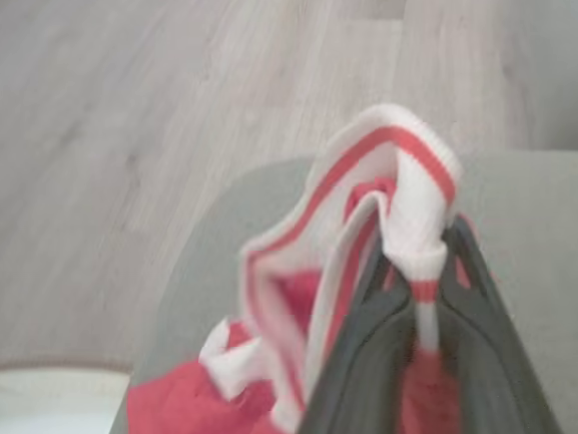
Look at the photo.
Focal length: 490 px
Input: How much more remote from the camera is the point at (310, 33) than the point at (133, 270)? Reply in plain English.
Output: 0.28 m behind.
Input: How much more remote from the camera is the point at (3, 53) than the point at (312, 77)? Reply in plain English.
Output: 0.30 m behind.
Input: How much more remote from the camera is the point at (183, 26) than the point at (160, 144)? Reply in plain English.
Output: 0.23 m behind.
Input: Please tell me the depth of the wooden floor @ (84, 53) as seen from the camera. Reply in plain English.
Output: I'd say 1.31 m.
